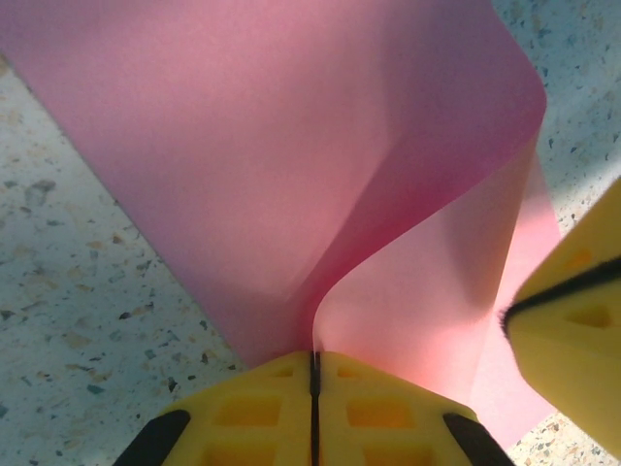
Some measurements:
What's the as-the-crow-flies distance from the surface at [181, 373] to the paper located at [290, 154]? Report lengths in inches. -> 2.1 in
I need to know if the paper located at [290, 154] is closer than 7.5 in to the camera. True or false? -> True
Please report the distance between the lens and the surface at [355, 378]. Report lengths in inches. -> 2.9 in
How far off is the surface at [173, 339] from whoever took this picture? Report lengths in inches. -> 3.2 in
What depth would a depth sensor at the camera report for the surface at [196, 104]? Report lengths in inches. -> 2.9 in
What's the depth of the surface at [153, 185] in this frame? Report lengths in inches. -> 2.9 in
